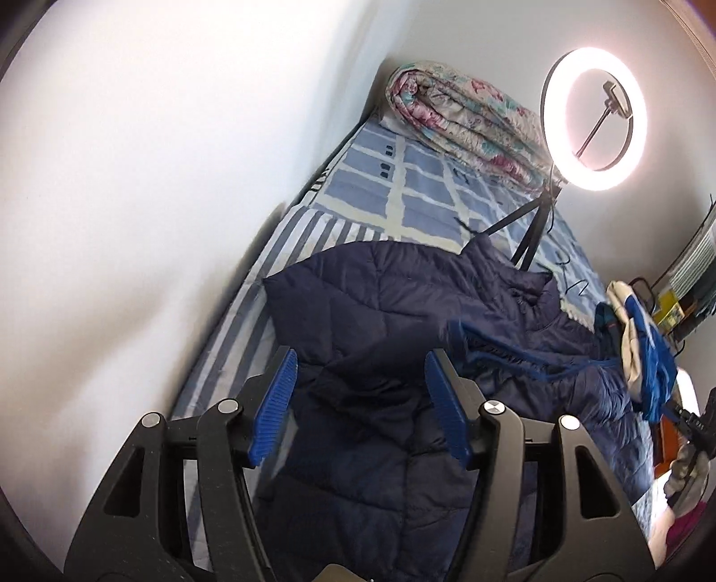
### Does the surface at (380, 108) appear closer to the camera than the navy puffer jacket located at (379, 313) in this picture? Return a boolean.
false

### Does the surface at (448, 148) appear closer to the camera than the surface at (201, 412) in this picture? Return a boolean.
false

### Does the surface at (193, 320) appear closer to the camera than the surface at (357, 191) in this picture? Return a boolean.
true

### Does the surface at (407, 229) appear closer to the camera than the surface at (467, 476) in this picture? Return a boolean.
false

